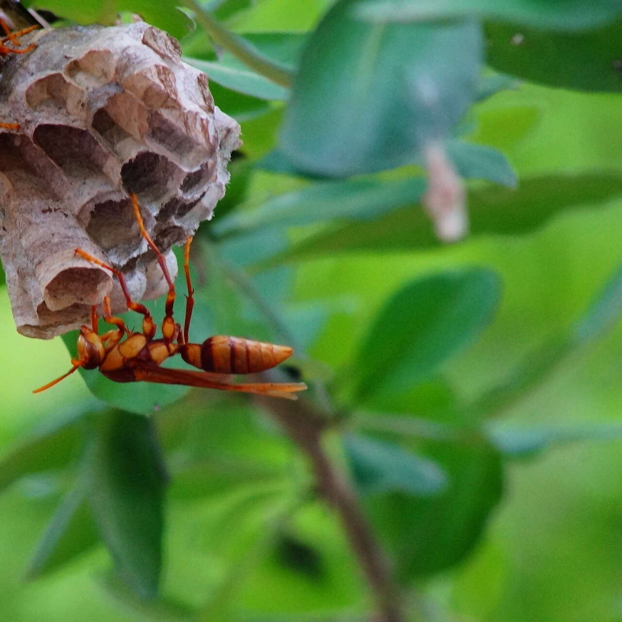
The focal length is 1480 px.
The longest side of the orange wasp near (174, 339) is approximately 2.4 cm.
